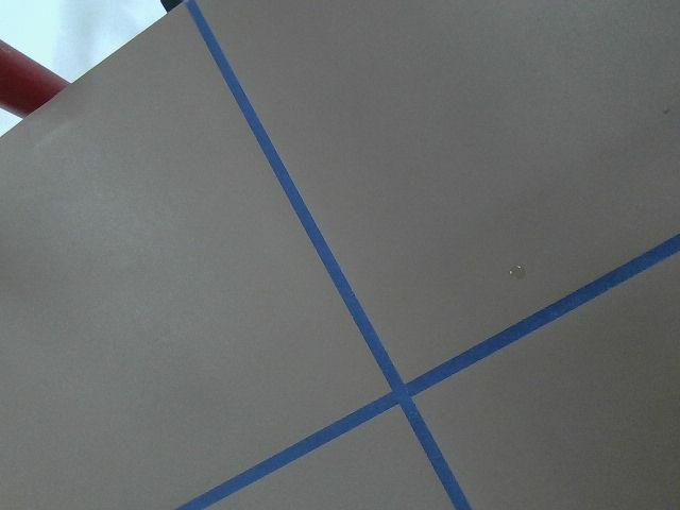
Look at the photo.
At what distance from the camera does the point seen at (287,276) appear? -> about 39.3cm
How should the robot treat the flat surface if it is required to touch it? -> Make contact gently, without scraping it.
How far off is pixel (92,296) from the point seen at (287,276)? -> about 18.2cm
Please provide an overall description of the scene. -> The view shows a flat, greyish-brown surface marked with two blue lines that cross each other. Part of a red, rounded object and a small dark item appear beyond the surface's edge at the upper left, against a pale background. The surface is otherwise nearly bare, with only a few tiny specks or marks.
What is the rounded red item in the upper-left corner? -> It appears to be a smooth, red, cylindrical object, only part of which is visible, so its exact identity is unclear.
